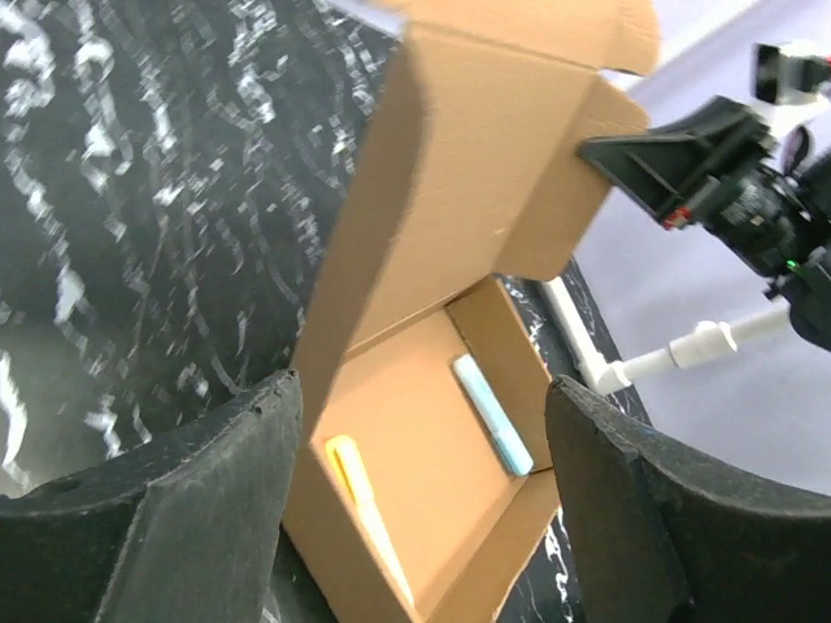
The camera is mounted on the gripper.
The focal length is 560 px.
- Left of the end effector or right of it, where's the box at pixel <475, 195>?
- Should be right.
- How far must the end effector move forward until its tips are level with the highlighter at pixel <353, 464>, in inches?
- Roughly 3.0 inches.
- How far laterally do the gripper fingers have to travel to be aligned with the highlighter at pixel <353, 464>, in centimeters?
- 4.7 centimeters to the left, roughly.
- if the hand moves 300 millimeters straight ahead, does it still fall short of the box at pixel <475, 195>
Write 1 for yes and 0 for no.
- 0
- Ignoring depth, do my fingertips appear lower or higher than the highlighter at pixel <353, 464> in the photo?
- In the photo, the fingertips appear higher than the highlighter at pixel <353, 464>.
